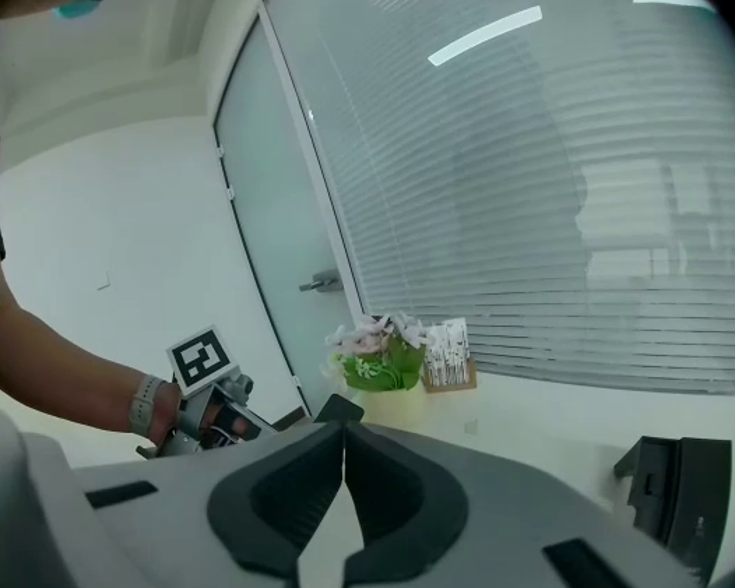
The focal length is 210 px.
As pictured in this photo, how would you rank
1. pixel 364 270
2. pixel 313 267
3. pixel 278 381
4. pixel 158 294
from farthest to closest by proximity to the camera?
1. pixel 278 381
2. pixel 158 294
3. pixel 313 267
4. pixel 364 270

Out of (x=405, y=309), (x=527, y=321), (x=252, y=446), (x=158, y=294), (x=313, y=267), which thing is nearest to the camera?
(x=252, y=446)

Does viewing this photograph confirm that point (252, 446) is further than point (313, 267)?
No

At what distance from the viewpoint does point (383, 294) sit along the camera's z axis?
58.6 centimetres

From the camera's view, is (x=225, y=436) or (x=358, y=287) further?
(x=358, y=287)

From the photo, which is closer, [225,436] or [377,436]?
[377,436]

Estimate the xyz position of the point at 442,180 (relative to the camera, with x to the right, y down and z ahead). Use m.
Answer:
(0.151, -0.225, 0.393)

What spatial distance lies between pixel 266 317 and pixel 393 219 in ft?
3.944

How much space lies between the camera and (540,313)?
34.1 centimetres

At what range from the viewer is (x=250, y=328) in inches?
50.61

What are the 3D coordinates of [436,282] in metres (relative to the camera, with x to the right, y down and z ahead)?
(0.156, -0.026, 0.472)

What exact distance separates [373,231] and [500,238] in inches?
11.76

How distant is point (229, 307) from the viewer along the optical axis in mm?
1206

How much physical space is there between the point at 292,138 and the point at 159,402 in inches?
32.53

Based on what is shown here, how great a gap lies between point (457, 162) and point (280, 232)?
77.4 cm

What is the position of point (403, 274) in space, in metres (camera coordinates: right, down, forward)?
(0.089, -0.049, 0.525)

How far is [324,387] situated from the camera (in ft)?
3.668

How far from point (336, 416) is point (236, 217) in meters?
1.504

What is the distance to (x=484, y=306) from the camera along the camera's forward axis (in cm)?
41.3

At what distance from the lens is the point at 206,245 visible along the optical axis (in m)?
1.123

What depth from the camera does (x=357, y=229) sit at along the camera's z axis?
58.0 cm

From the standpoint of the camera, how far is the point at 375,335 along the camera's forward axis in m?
0.359

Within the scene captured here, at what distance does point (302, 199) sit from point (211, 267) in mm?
893
